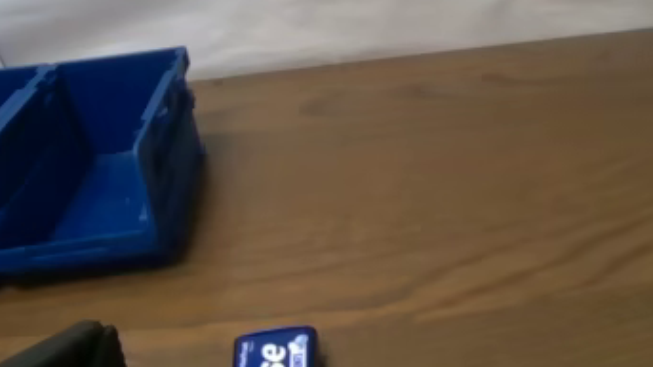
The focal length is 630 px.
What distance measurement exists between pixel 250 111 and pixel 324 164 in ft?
0.393

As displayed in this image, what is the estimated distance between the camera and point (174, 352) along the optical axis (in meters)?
0.339

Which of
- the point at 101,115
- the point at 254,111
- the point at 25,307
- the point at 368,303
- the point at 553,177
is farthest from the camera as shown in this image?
the point at 254,111

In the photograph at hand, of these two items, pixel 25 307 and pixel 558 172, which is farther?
pixel 558 172

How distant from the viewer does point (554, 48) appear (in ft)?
1.924

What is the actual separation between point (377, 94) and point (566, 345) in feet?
1.013

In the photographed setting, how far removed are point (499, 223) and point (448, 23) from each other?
27.9 centimetres

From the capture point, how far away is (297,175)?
0.461m

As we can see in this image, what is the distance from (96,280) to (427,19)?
0.370 metres

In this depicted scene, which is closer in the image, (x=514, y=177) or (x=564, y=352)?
(x=564, y=352)

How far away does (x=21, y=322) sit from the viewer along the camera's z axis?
37.6 centimetres

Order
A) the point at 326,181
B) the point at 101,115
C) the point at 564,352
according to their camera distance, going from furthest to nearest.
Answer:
the point at 101,115, the point at 326,181, the point at 564,352

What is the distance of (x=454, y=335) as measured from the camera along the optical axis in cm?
31.6

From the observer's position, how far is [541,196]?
0.396 meters

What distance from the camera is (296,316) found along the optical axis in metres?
0.346

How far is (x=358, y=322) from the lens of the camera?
0.334 m

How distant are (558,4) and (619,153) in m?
0.222

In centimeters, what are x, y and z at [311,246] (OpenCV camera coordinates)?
(-0.8, 3.8, 39.3)

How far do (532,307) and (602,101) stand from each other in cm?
24.5

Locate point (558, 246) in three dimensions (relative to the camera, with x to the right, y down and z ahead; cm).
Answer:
(13.7, 3.7, 35.6)

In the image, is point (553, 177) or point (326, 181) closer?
point (553, 177)

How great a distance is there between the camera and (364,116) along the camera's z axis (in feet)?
1.712

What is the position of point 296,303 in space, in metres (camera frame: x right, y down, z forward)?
(-0.015, 0.065, 0.354)
